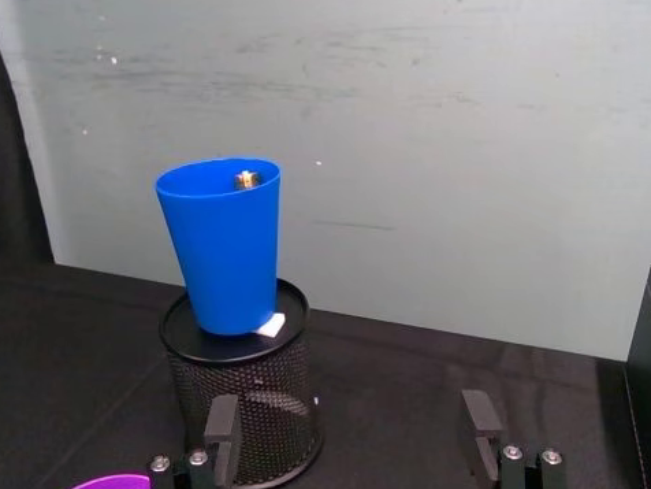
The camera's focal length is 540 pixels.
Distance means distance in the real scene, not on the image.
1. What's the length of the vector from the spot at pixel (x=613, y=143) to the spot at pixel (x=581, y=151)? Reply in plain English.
Measured in 3D, the distance from the spot at pixel (x=613, y=143) to the spot at pixel (x=581, y=151) is 3.4 cm.
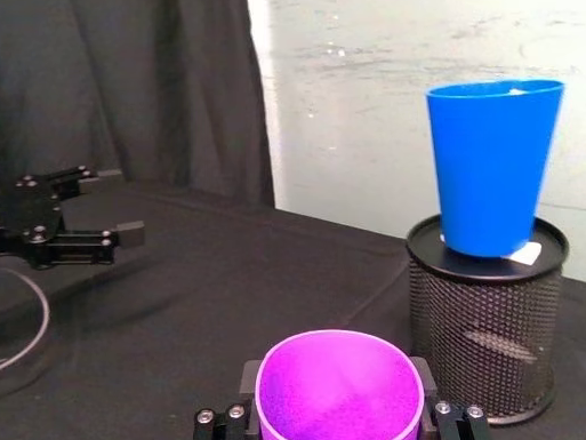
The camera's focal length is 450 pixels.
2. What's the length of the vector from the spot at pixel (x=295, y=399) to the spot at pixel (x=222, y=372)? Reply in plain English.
Measured in 3D, the distance from the spot at pixel (x=295, y=399) to the spot at pixel (x=222, y=372) is 17.0 cm.
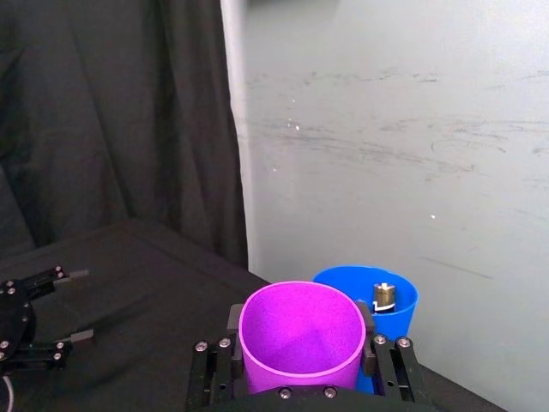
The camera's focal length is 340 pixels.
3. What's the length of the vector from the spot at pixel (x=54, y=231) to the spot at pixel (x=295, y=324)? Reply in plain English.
Measured in 3D, the distance from the spot at pixel (x=54, y=231) to the spot at pixel (x=295, y=324) is 75.3 cm.
